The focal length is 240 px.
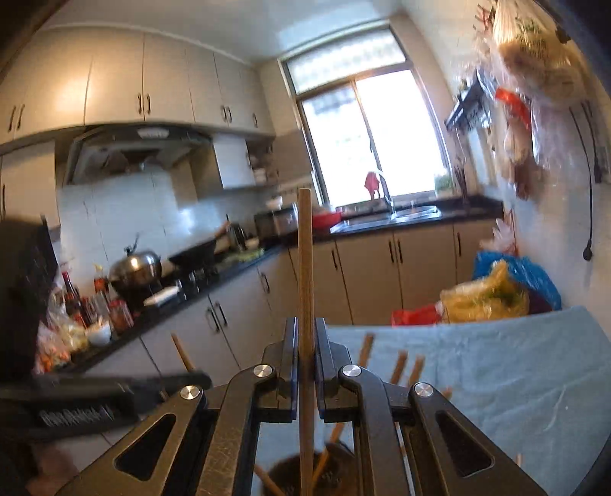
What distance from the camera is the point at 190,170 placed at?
1560 mm

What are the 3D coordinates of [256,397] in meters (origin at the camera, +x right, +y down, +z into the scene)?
(-0.014, 0.044, 0.067)

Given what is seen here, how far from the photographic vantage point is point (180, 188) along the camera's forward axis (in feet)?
4.863

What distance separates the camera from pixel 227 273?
116.6 centimetres

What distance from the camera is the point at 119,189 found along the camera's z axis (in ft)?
3.472

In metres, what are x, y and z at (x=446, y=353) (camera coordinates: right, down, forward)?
(0.267, 0.162, 0.344)

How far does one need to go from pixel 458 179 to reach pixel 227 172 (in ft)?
5.557

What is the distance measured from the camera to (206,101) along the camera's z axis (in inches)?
48.08

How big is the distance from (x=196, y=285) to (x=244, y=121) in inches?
53.13

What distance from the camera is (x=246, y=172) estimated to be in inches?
67.08

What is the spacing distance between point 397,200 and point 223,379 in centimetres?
176.7

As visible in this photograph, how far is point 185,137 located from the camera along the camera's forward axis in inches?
40.09

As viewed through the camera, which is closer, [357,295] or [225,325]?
[225,325]

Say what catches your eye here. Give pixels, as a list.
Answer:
- lighter chopstick (304,267)

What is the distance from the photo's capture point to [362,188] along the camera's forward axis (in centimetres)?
193.2

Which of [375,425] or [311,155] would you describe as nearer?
[375,425]

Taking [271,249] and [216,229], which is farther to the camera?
[216,229]

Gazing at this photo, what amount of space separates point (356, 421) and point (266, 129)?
2198 mm
